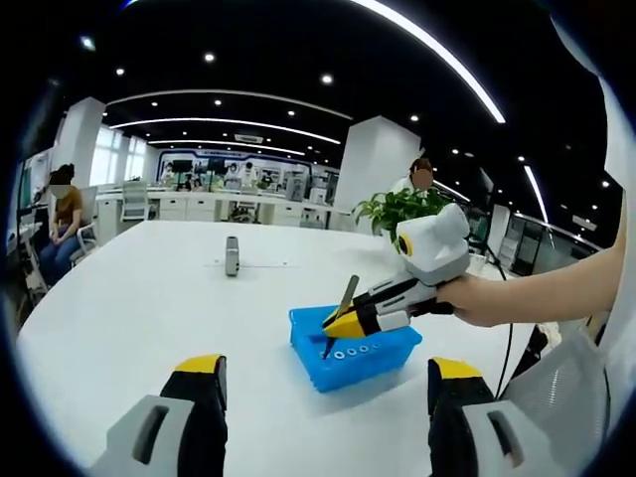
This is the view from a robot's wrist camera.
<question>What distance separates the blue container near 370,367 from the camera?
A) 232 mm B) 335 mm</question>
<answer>A)</answer>
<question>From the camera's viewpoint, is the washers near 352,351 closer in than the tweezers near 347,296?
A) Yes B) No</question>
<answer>B)</answer>
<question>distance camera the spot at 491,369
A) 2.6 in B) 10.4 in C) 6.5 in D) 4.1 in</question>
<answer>B)</answer>
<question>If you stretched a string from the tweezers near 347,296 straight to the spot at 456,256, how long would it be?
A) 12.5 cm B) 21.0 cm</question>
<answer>A)</answer>
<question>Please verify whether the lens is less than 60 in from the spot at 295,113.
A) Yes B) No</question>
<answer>B)</answer>
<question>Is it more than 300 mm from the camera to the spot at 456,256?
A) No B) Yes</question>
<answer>A)</answer>
